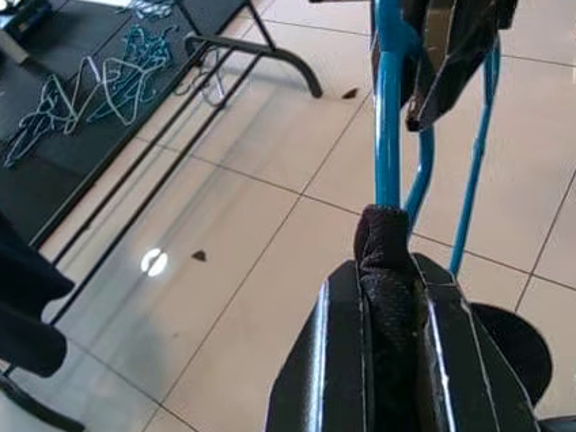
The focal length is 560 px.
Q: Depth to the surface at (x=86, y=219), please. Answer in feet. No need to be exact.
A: 5 ft.
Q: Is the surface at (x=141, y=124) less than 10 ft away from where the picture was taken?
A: Yes.
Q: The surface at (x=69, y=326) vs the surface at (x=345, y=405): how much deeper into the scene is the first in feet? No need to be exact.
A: My estimate is 4 ft.
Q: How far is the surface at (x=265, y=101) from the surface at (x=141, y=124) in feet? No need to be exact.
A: That's roughly 1 ft.
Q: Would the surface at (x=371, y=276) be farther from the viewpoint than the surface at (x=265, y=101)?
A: No.
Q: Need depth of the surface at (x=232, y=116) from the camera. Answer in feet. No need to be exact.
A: That's 5 ft.
